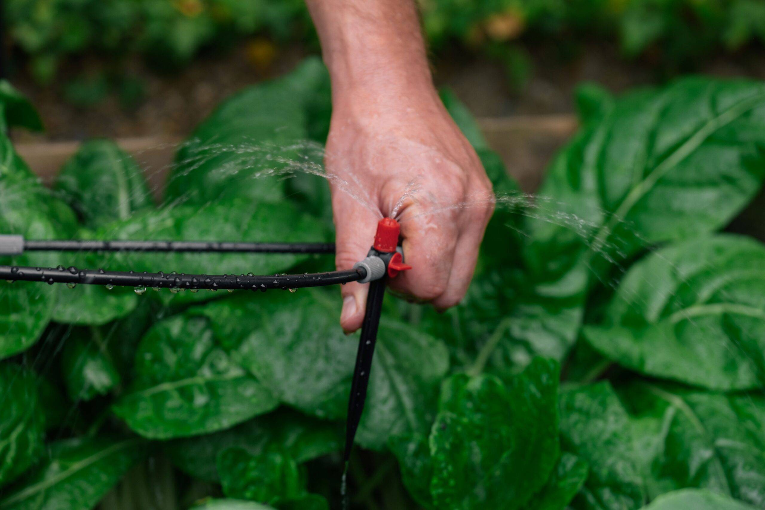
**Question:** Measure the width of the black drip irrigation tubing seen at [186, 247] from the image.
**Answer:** 0.5 cm.

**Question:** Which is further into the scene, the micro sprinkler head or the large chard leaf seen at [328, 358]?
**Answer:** The large chard leaf.

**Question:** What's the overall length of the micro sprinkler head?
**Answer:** 3.3 cm.

